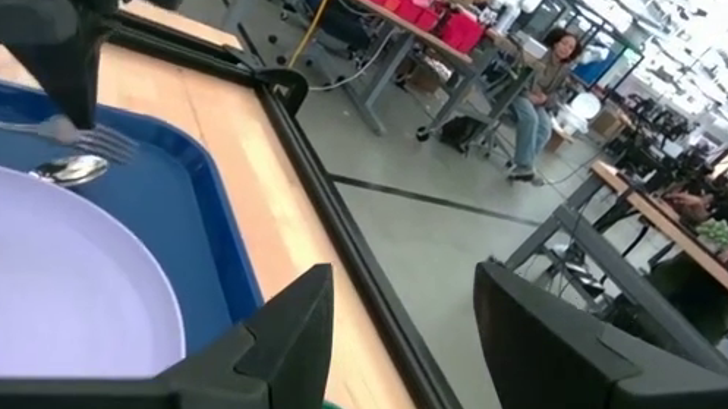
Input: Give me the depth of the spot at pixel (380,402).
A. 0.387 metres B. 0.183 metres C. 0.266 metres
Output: A
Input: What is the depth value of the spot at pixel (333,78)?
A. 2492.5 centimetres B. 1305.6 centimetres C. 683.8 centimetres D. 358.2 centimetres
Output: D
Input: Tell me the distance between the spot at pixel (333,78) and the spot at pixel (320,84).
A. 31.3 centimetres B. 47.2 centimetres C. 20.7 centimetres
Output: C
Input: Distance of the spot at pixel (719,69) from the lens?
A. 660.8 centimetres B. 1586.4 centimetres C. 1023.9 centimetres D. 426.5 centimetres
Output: D
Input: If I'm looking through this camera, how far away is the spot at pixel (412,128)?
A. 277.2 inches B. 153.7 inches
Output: B
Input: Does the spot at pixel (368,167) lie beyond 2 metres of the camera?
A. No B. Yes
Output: B
